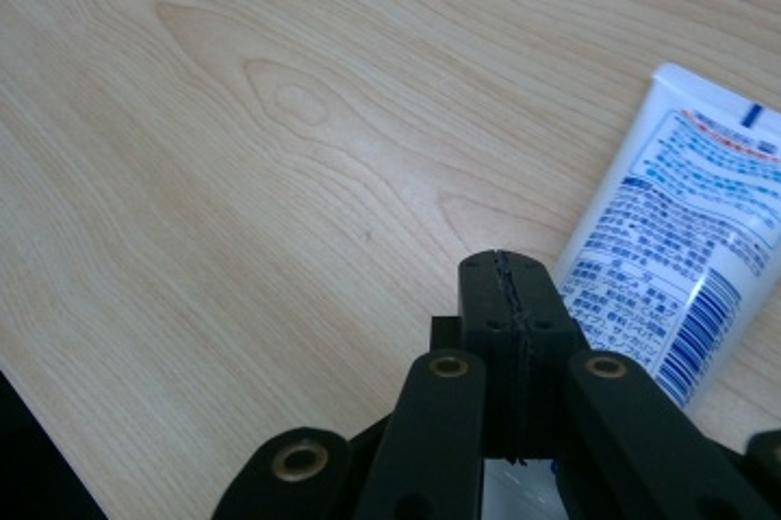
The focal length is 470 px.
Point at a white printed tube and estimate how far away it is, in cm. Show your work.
Location: (723, 178)
Edges: (610, 171), (775, 280)
Size in the image = √((775 - 610)² + (280 - 171)²) = 198 px
Physical size ≈ 5.3 cm
Depth = focal length · physical size / size in the image = 470 · 5.3 / 198 = 12.6 cm
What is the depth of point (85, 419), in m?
0.143
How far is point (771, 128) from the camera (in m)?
0.138
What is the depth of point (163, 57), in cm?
18.4
